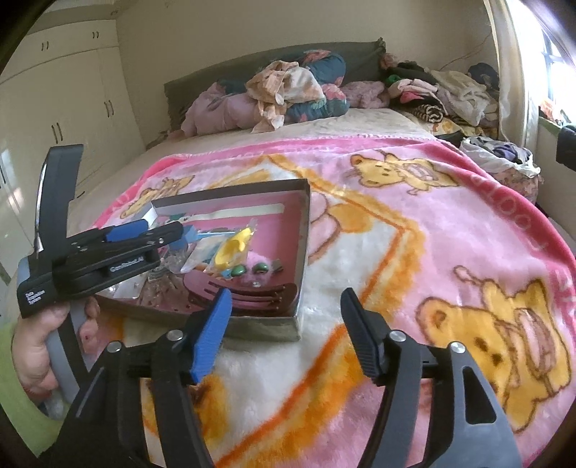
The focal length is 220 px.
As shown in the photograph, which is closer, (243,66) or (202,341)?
(202,341)

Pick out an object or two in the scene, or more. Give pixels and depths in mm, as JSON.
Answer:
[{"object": "bag", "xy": [234, 248], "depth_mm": 210}, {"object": "blanket", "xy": [449, 230], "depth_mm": 226}]

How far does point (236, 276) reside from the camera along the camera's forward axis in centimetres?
19.5

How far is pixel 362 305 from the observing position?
0.584ft

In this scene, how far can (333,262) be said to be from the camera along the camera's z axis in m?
0.23

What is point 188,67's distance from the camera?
1646 millimetres

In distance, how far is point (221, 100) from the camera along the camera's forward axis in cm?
110.8

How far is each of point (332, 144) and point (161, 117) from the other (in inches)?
97.64

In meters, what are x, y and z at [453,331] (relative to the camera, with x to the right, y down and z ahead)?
(0.139, 0.079, 0.131)

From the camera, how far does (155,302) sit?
0.20m

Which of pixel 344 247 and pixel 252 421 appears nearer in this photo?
pixel 252 421

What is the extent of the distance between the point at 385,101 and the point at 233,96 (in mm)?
1038

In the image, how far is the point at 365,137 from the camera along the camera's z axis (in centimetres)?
58.7

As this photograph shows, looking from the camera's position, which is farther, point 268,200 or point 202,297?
point 268,200

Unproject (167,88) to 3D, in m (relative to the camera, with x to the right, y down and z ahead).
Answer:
(-1.248, -1.564, 1.684)

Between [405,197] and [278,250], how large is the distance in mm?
210

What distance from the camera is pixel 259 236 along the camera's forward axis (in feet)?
0.92

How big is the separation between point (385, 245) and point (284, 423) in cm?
20.1
